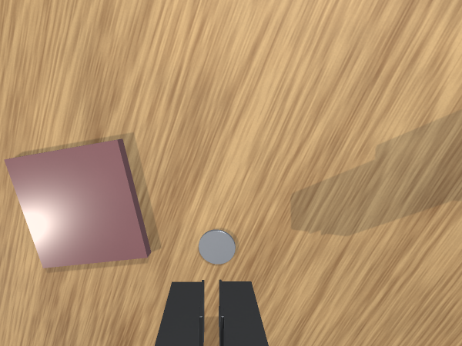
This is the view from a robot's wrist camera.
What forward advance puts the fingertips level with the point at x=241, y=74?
3.5 cm
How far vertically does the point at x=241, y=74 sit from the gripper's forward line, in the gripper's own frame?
9.6 cm up
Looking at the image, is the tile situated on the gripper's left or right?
Left
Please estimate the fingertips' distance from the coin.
4.2 cm
